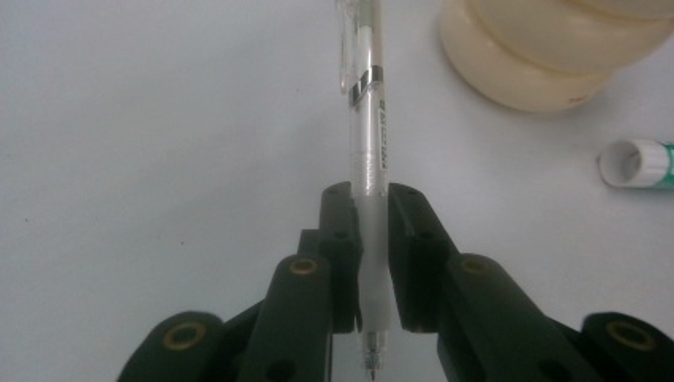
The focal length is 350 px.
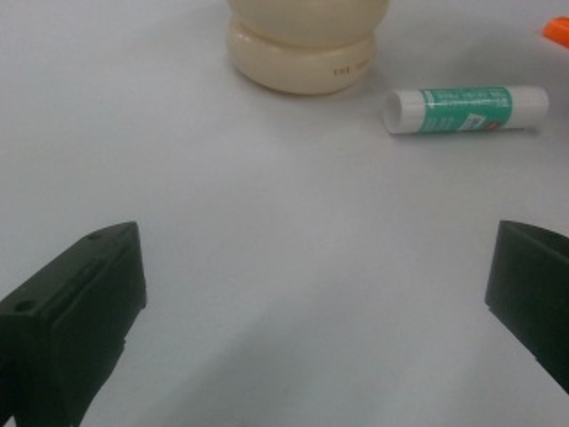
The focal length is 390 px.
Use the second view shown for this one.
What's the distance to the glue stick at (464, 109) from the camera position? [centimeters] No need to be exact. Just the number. 22
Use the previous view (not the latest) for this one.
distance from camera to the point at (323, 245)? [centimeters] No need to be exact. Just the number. 8
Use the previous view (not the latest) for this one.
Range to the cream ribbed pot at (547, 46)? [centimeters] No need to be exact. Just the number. 15
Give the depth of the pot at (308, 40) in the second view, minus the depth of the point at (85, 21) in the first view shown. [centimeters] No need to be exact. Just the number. 4
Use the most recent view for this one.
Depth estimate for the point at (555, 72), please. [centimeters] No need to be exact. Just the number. 31
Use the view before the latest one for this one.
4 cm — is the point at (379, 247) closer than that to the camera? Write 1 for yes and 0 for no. 0
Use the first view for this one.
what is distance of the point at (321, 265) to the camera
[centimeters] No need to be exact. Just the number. 7
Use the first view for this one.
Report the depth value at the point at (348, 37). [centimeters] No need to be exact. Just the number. 10
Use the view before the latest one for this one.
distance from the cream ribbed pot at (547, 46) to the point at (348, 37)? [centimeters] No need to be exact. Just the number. 11
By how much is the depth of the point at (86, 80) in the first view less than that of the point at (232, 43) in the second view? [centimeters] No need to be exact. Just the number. 8
